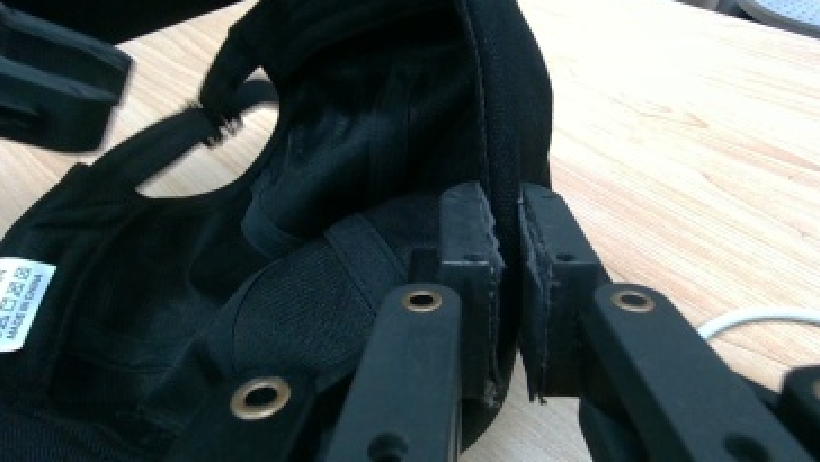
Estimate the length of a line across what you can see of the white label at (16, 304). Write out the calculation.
True size ≈ 3.0 cm
Endpoints: (16, 258), (16, 348)
Size in pixels = 348 - 258 = 90 px
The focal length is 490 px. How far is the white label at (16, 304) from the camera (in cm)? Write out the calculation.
Distance from the camera = focal length * true size / size in pixels = 490 * 3.0 / 90 = 16.3 cm
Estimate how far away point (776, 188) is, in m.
0.274
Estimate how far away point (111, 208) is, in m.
0.186
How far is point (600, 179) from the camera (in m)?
0.279
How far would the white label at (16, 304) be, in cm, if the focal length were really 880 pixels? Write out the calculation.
Distance from the camera = focal length * true size / size in pixels = 880 * 3.0 / 90 = 29.3 cm
